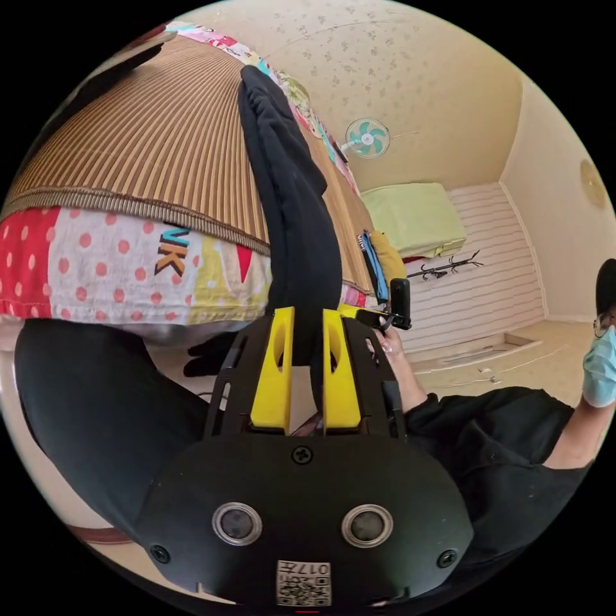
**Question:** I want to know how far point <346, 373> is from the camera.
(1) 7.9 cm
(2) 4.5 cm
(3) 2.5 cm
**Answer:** 1

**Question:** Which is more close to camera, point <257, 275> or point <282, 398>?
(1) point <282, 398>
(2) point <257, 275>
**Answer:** 1

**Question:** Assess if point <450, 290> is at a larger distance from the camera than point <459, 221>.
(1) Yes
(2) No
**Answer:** 1

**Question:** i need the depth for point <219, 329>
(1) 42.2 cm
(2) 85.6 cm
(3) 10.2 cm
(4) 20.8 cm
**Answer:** 4

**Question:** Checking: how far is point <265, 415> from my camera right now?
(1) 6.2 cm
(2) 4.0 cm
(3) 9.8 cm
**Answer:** 1

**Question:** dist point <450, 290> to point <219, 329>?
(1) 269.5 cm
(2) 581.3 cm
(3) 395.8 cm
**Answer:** 1

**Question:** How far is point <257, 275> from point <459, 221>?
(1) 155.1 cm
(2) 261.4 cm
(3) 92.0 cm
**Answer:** 2

